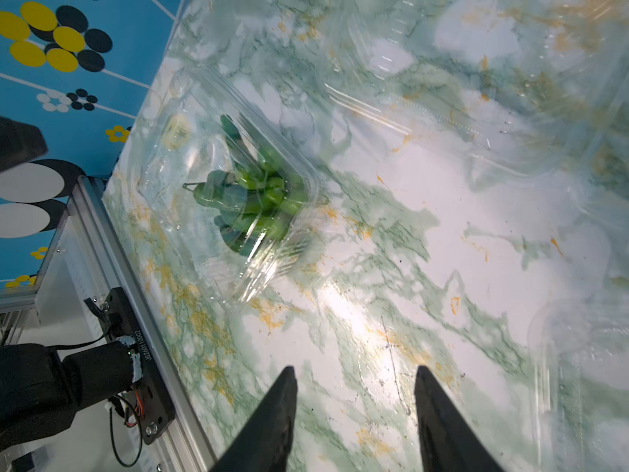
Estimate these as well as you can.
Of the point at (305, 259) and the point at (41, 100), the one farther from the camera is the point at (41, 100).
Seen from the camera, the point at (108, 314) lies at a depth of 0.440 meters.
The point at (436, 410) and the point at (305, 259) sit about 0.180 meters from each other.
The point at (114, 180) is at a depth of 0.457 meters.
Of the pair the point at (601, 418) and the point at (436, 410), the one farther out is the point at (601, 418).
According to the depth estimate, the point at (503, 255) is 0.159 meters from the camera.
